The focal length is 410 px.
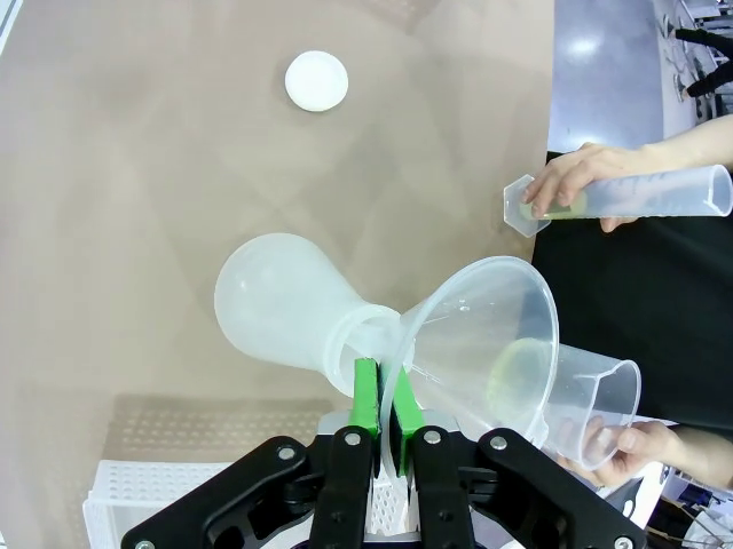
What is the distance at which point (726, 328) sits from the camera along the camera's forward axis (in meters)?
0.324

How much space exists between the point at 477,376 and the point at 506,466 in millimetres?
98

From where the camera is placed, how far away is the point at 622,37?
1.995 meters

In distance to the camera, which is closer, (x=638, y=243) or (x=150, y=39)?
(x=150, y=39)

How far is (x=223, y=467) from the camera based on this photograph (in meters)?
0.327

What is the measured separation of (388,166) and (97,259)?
0.264m

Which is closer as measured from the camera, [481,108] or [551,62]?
[481,108]

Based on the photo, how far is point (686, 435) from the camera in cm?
35.3

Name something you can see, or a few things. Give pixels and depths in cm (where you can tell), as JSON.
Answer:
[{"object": "flask", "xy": [281, 302]}, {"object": "funnel", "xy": [481, 326], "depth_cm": 18.1}]

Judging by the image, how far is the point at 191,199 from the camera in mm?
296

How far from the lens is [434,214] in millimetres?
411

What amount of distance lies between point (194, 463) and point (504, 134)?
0.474m

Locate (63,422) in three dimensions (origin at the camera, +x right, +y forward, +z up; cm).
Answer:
(-24.9, 25.8, -11.7)

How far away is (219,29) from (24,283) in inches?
9.95

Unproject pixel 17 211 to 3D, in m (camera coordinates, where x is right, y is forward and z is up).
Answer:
(-0.262, 0.225, 0.051)

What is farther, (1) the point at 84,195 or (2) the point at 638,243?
(2) the point at 638,243

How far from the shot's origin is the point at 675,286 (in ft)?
1.219

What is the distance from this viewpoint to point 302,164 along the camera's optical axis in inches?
13.27
